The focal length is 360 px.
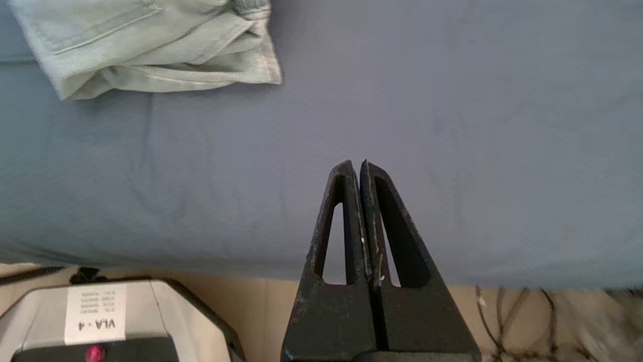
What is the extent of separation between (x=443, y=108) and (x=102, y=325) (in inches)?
26.61

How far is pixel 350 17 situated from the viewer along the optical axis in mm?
396

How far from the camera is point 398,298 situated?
0.081 m

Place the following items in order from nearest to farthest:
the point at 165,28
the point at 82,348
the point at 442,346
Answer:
the point at 442,346, the point at 165,28, the point at 82,348

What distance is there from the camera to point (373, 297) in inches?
3.33

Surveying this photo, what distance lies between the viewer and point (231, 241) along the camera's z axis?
36.8 centimetres

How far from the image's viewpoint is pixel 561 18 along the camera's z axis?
39.6cm

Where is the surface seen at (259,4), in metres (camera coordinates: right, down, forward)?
(-0.060, -0.170, 0.345)

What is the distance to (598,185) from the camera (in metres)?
0.356

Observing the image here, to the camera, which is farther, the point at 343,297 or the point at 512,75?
the point at 512,75

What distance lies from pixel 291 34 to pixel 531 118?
26.9 centimetres

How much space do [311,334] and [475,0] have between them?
446 mm

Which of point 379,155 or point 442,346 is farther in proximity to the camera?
point 379,155

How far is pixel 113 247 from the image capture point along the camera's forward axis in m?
0.394

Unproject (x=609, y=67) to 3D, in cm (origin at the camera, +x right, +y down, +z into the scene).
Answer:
(31.1, -12.2, 37.9)

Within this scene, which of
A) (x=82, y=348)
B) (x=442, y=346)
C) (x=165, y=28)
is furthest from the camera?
(x=82, y=348)

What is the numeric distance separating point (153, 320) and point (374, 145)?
0.540 metres

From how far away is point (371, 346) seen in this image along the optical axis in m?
0.072

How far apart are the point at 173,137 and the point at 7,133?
18.6 cm

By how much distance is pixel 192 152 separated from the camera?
0.374 m

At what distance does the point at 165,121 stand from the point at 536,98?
1.287 ft

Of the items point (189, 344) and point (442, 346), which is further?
point (189, 344)

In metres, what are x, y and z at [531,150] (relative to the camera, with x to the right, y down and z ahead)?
(0.215, -0.032, 0.364)
